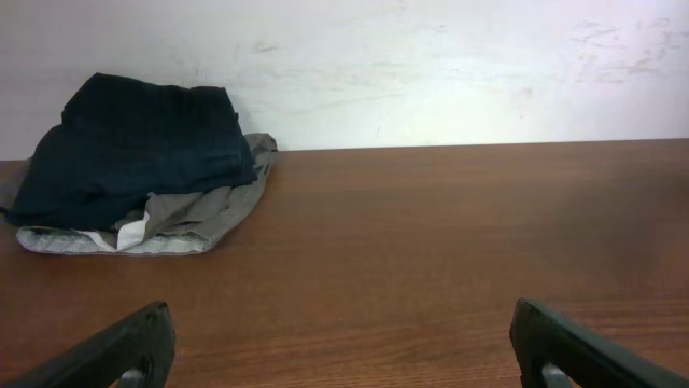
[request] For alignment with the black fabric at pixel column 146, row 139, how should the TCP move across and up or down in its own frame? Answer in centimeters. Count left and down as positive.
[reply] 25.8, 6.1
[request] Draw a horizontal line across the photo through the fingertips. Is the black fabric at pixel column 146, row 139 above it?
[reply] yes
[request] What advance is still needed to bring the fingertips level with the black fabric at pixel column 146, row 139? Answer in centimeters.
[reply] 36.4
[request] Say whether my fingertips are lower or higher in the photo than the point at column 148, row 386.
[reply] higher
